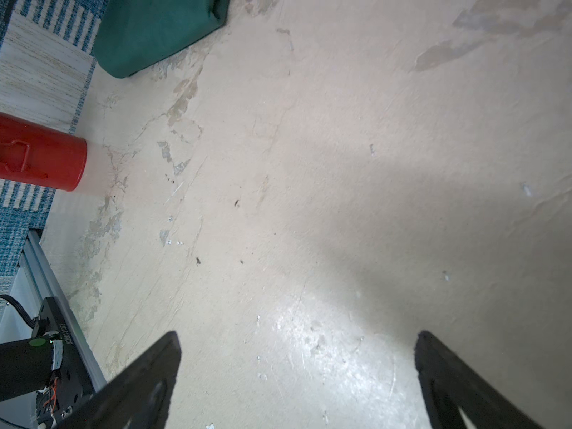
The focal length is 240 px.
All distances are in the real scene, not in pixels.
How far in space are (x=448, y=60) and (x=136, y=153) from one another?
0.347 meters

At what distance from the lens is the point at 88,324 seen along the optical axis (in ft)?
1.091

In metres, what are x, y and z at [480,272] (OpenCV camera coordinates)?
(0.096, 0.027, 0.115)

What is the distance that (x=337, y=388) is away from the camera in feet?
0.479

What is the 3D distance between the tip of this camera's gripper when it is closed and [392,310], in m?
0.070

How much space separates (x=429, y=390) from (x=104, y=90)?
551mm

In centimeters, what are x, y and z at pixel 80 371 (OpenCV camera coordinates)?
(-24.9, 17.8, 30.8)

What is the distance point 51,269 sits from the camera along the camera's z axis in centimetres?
43.9

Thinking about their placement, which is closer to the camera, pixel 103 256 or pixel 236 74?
pixel 236 74

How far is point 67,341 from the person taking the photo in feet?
1.118

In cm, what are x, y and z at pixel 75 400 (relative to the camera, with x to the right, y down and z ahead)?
(-24.6, 20.5, 29.8)

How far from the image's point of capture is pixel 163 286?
254 millimetres

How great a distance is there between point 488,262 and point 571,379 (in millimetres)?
50

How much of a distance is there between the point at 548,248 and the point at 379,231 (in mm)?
74

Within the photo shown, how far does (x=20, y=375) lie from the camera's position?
30.1 centimetres

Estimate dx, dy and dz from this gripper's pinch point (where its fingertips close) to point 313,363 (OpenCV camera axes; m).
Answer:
(0.014, 0.040, 0.061)

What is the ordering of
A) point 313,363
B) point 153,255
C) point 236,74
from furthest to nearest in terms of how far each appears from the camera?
point 153,255, point 236,74, point 313,363

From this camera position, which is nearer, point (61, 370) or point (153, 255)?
point (153, 255)

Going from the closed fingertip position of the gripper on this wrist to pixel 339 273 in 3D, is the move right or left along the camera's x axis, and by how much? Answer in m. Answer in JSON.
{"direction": "right", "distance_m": 0.031}

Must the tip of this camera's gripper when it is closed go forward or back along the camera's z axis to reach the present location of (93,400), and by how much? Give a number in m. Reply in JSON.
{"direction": "back", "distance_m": 0.030}

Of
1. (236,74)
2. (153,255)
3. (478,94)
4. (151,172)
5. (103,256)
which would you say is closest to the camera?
(478,94)

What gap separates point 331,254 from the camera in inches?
6.27

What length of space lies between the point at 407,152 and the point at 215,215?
16.6 cm

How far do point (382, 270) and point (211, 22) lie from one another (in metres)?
0.280

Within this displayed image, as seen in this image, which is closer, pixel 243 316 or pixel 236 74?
pixel 243 316

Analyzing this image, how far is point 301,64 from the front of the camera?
0.194 metres

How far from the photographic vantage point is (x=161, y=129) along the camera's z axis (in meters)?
0.301
